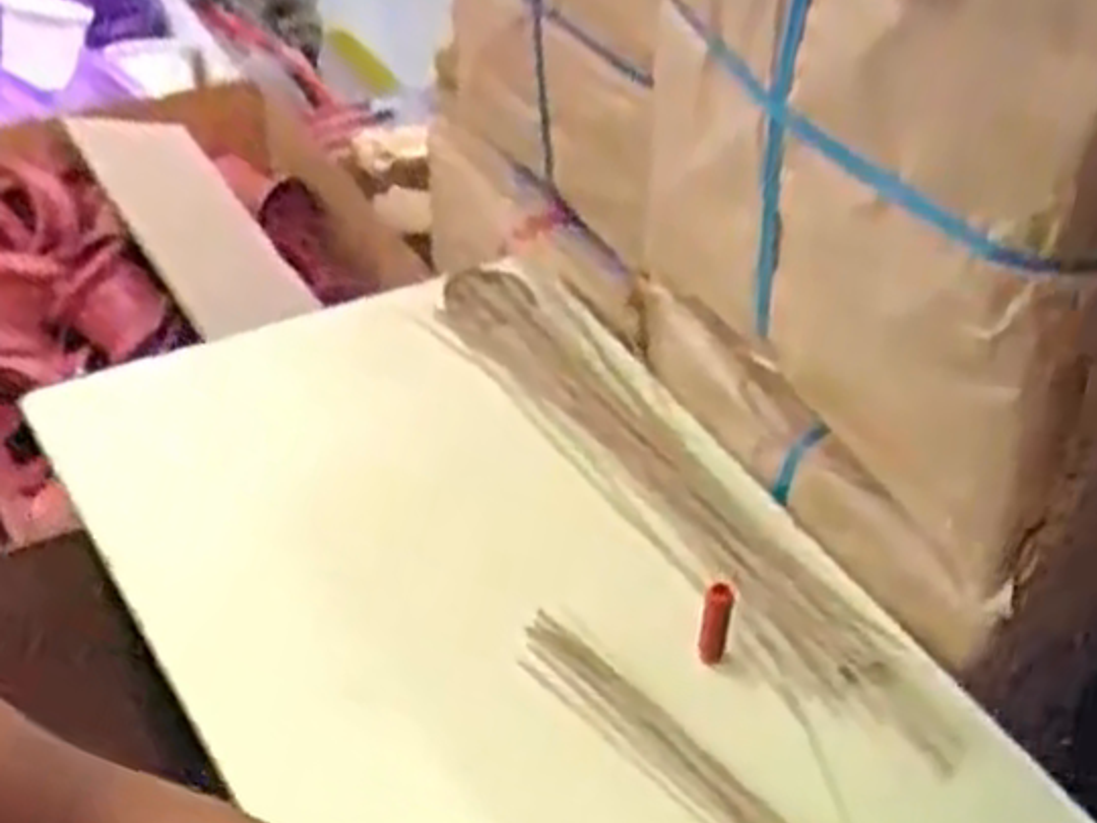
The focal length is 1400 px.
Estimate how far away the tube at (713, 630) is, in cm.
83.9
